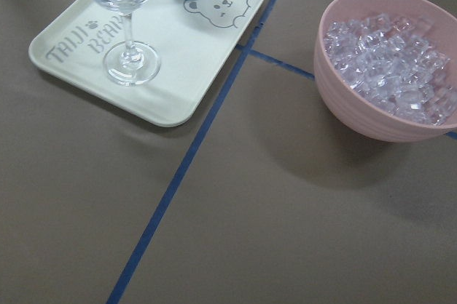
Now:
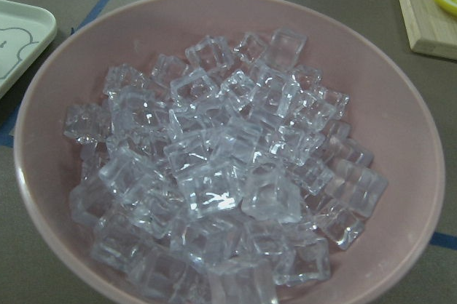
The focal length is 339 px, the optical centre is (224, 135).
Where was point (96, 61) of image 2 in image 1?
[329, 18]
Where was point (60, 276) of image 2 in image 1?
[291, 119]
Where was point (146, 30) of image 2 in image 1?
[351, 5]
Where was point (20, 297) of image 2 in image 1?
[275, 123]
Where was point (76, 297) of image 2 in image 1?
[300, 129]
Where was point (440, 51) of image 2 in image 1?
out of view
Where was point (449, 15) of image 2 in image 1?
out of view
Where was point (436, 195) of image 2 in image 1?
out of view
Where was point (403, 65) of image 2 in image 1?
out of view
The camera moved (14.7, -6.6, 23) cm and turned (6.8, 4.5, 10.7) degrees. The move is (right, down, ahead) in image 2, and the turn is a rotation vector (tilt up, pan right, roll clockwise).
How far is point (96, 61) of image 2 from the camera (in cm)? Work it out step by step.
Same point in image 1: (329, 18)
Lens distortion: small
Corrected for the turn = (329, 18) rotated by (-6.8, -4.5, -10.7) degrees = (279, 49)
Parallax in x = 279 − 96 = 183 px
Pixels from centre = 279 − 224 = 55 px
Depth = (focal length × move right − pixels from centre × move ahead) / parallax = (339 × 14.7 − 55 × 23) / 183 = (4983.3 − 1265) / 183 = 3718.3 / 183 = 20.3 cm
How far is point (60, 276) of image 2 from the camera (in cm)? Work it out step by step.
Same point in image 1: (291, 119)
Lens distortion: small
Corrected for the turn = (291, 119) rotated by (-6.8, -4.5, -10.7) degrees = (263, 149)
Parallax in x = 263 − 60 = 203 px
Pixels from centre = 263 − 224 = 39 px
Depth = (focal length × move right − pixels from centre × move ahead) / parallax = (339 × 14.7 − 39 × 23) / 203 = (4983.3 − 897) / 203 = 4086.3 / 203 = 20.1 cm
